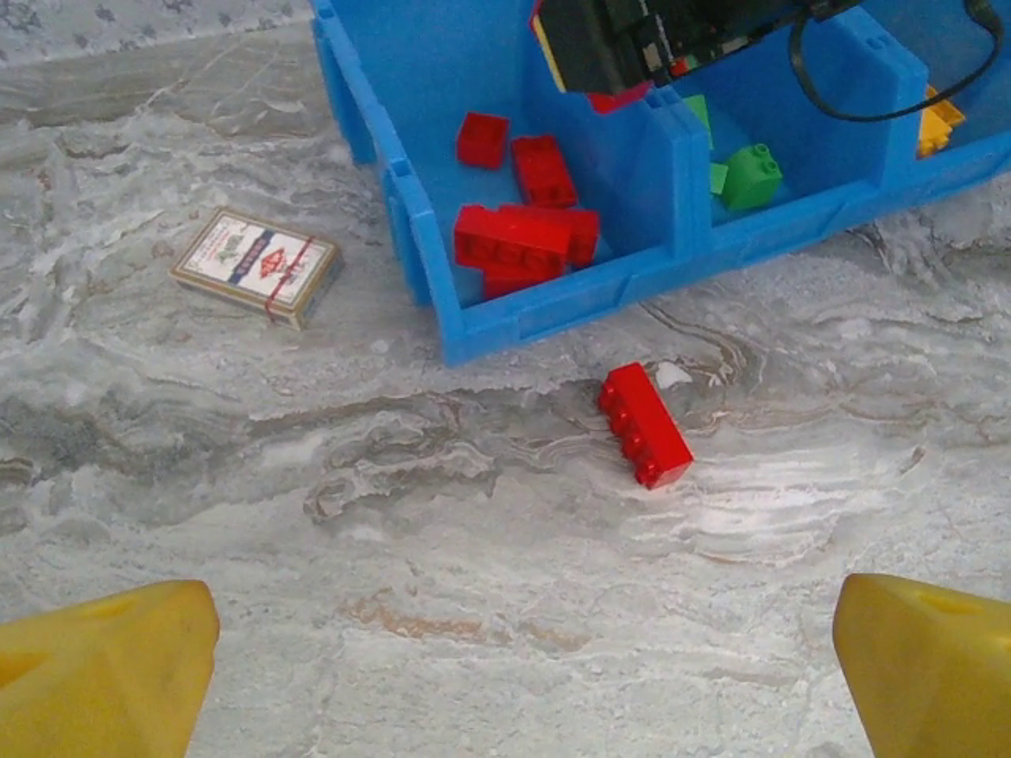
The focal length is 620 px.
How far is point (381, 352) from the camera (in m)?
0.379
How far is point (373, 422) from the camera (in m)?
0.358
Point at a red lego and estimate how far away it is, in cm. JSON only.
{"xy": [648, 433], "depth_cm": 32.8}
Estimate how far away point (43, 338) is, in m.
0.373
